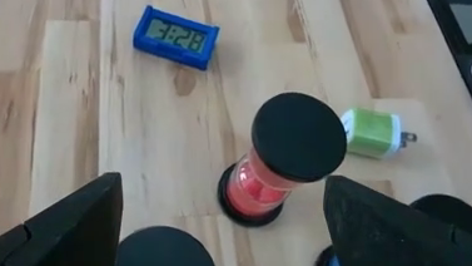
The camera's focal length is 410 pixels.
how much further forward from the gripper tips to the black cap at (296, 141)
0.084 meters
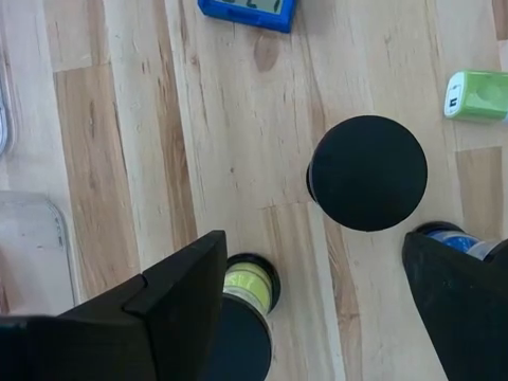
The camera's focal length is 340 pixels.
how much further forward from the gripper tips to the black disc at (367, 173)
0.034 meters
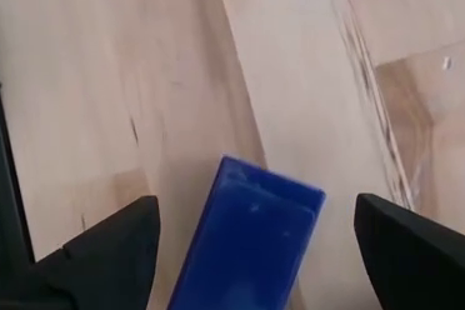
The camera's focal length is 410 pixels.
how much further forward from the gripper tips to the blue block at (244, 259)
0.010 meters
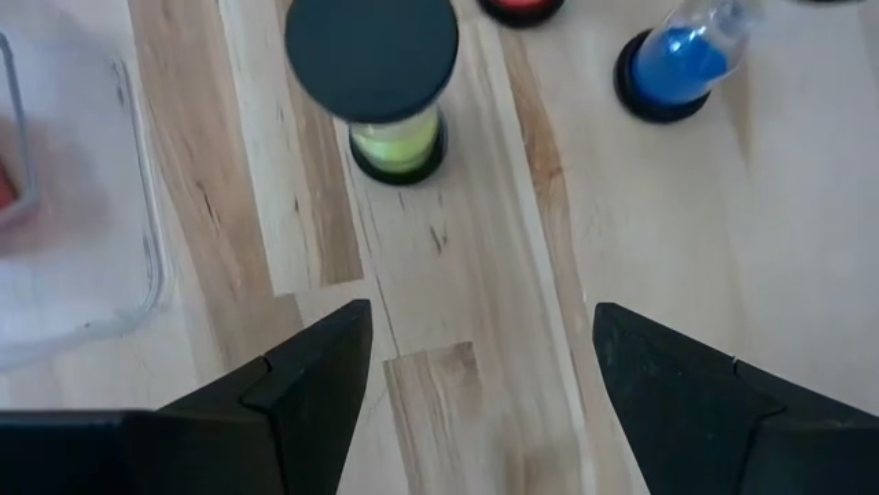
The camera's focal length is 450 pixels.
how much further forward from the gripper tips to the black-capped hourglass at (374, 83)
0.027 meters
